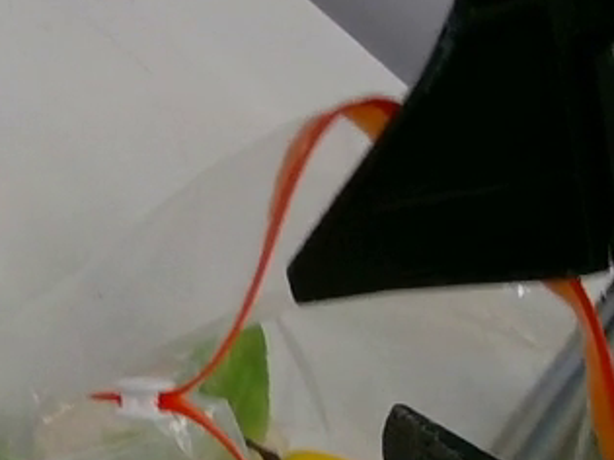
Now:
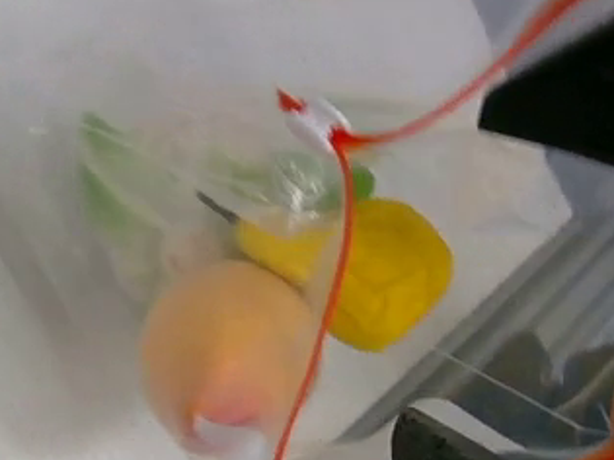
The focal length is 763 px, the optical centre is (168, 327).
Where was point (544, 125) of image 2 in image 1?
moved
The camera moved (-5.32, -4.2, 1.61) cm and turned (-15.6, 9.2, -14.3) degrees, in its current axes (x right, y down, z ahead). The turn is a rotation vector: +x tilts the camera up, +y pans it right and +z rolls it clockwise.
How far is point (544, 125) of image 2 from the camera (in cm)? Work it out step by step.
In image 1: it moved, so can't triangulate
Depth ≈ 21.5 cm
